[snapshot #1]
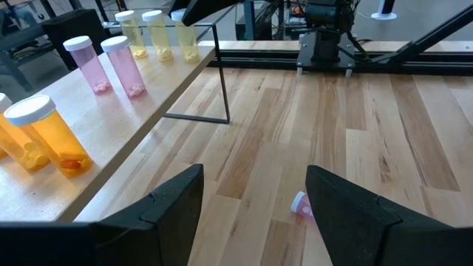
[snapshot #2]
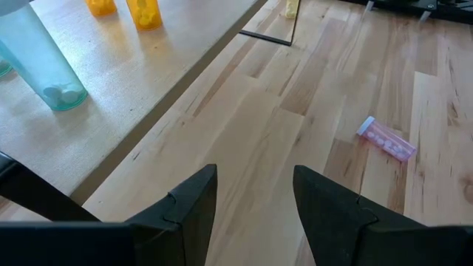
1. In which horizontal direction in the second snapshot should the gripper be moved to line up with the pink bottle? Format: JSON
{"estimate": "right"}
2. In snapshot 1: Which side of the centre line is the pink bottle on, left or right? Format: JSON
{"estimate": "left"}
